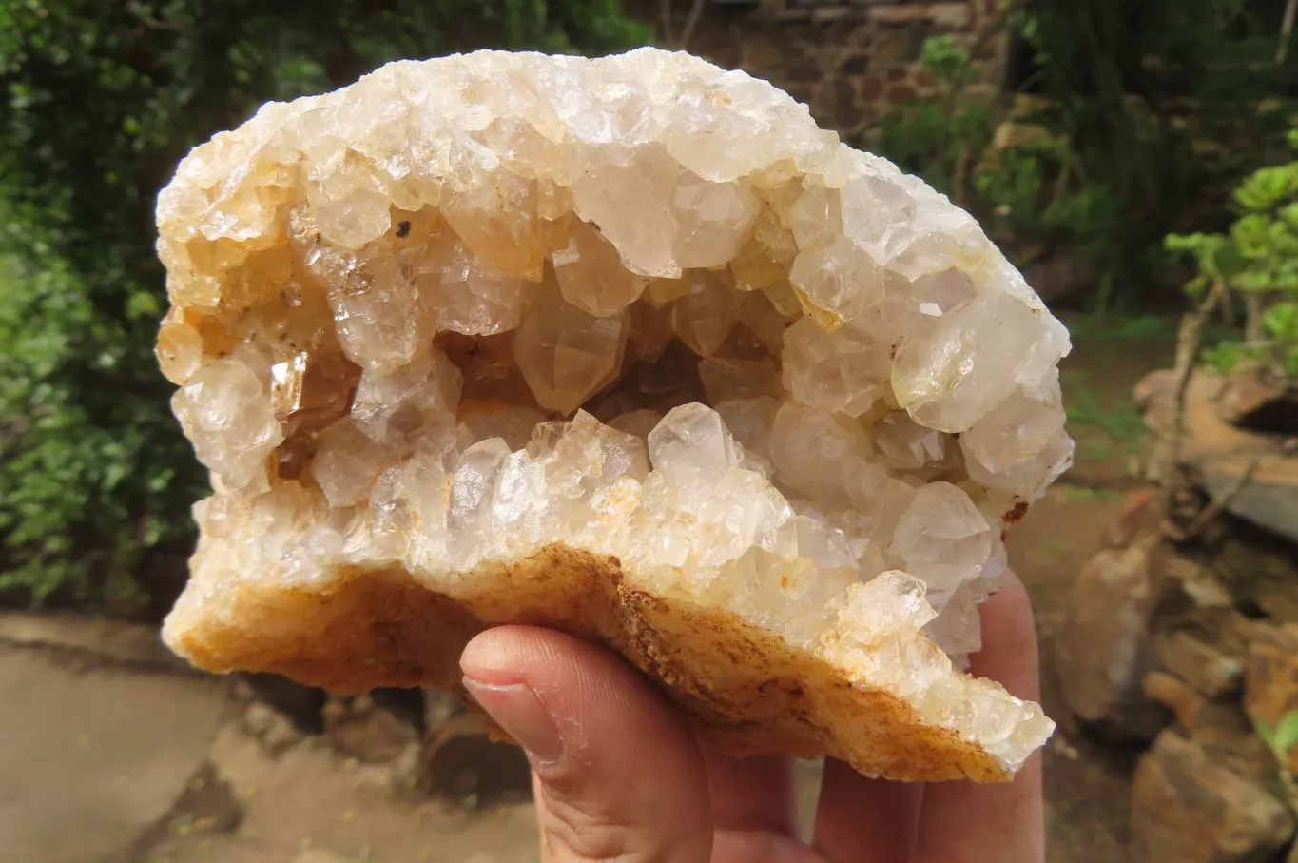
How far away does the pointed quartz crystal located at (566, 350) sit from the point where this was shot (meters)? 0.169 meters
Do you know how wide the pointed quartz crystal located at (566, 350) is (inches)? 0.6 inches
